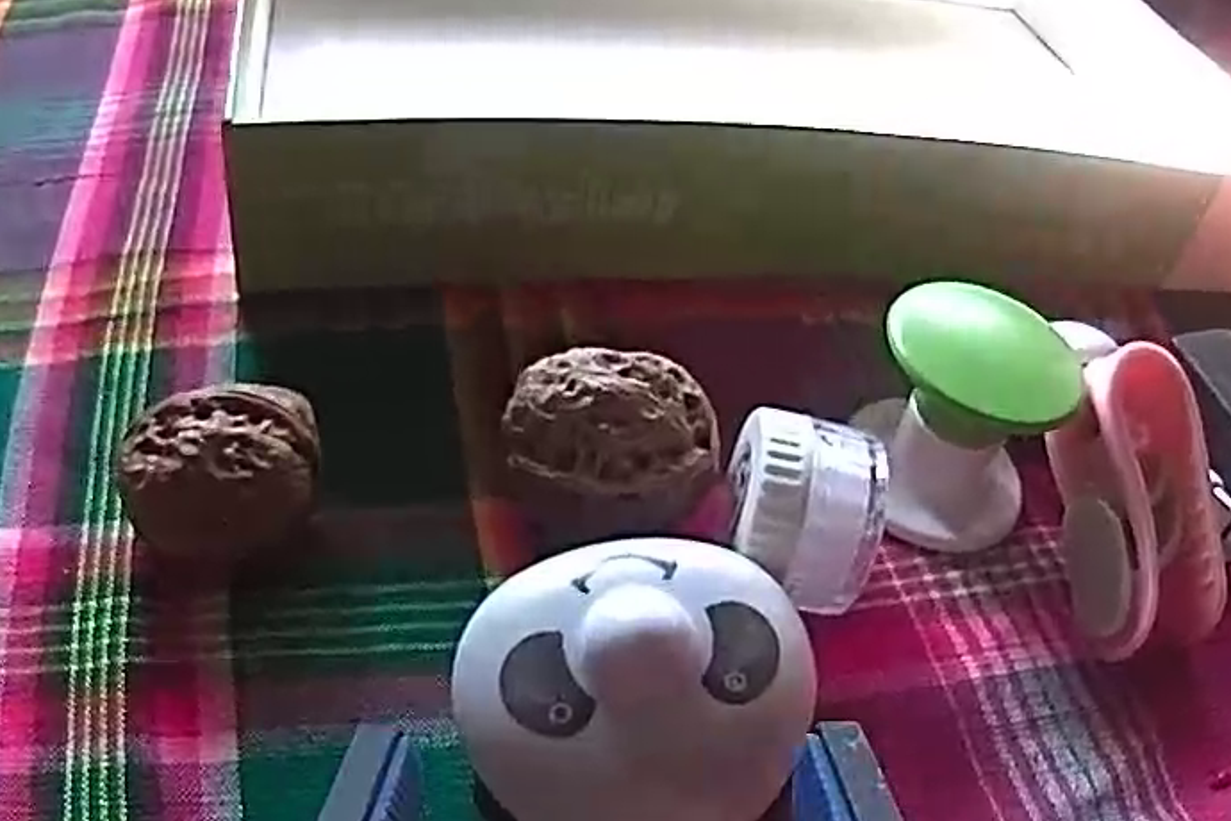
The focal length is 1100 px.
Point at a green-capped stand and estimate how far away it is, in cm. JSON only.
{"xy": [980, 359], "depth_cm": 15.9}
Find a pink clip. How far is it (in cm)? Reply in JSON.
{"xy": [1133, 493], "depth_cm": 15.4}
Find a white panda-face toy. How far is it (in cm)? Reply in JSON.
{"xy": [634, 698], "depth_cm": 12.4}
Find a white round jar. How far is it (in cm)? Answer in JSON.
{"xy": [807, 502], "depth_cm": 14.6}
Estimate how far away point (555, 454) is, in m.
0.153
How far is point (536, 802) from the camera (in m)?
0.126
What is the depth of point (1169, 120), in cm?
26.4
